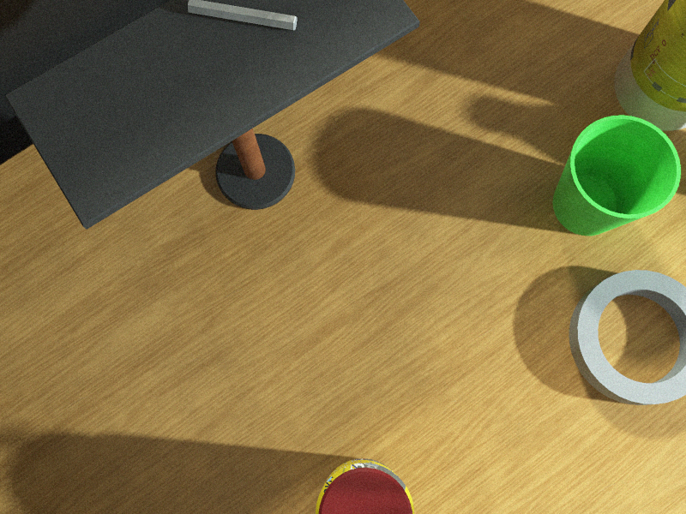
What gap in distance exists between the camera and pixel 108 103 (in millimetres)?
438

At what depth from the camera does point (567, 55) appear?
667 mm

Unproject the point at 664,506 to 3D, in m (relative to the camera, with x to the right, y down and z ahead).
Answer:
(0.255, 0.198, 0.573)

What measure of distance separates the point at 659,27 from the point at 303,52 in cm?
29.9

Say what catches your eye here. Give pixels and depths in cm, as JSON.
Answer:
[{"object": "cup", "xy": [616, 176], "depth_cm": 61.7}]

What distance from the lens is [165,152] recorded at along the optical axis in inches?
16.94

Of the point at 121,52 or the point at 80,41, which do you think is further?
the point at 80,41

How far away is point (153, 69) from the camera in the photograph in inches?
17.44

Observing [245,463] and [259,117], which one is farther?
[245,463]

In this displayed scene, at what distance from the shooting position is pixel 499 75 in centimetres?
66.3

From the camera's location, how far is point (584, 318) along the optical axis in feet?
1.92

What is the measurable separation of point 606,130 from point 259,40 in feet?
0.94

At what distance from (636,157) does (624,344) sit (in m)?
0.15

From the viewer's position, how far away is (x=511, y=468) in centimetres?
58.1

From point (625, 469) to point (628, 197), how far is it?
0.734 feet

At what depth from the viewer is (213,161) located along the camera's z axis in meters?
0.65

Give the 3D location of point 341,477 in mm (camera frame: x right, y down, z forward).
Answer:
(-1, 146, 478)

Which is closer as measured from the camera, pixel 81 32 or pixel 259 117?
pixel 259 117
